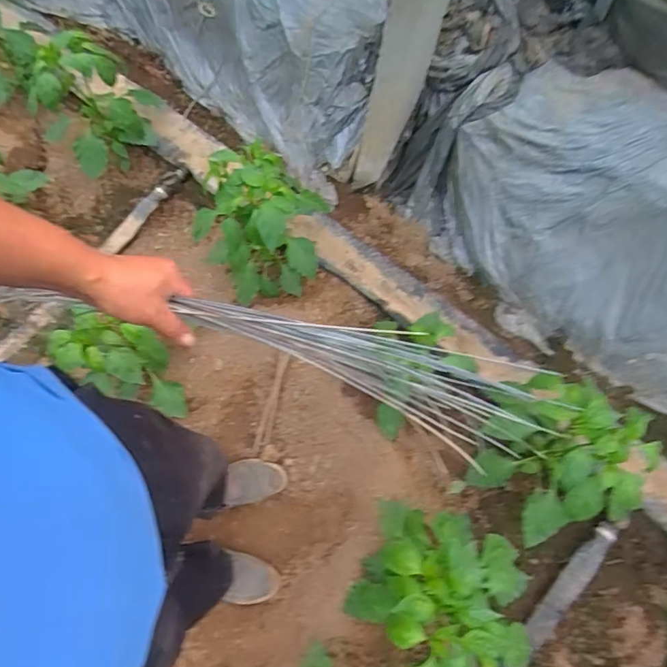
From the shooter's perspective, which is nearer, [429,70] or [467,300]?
[429,70]

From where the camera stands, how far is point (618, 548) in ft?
3.968

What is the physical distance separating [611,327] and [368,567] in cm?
85.4

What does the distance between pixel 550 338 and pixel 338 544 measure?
0.796 m

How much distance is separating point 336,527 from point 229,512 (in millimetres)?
283

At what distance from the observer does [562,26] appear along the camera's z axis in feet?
3.918

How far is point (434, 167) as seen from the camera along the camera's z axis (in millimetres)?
1362

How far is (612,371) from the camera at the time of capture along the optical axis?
4.218 feet

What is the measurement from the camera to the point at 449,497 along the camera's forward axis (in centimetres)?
124.4

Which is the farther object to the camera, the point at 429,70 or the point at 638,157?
the point at 429,70

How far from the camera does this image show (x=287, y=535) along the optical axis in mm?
1242

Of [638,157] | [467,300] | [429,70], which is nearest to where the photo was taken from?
[638,157]

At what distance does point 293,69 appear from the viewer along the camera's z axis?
1.415 meters

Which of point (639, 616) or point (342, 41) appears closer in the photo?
point (639, 616)

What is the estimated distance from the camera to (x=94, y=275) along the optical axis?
46.0cm

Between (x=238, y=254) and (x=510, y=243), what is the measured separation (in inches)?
28.81

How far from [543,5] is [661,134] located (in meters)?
0.435

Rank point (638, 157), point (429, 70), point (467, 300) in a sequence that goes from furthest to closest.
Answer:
point (467, 300) > point (429, 70) > point (638, 157)

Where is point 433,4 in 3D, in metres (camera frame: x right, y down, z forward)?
(0.228, -0.747, 1.098)

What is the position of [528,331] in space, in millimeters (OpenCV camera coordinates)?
(555, -5, 1377)

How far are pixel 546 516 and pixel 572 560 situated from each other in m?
0.274

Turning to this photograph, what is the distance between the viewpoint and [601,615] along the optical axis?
117.1 centimetres

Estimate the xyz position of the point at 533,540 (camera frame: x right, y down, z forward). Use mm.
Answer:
(428, 443, 1038)
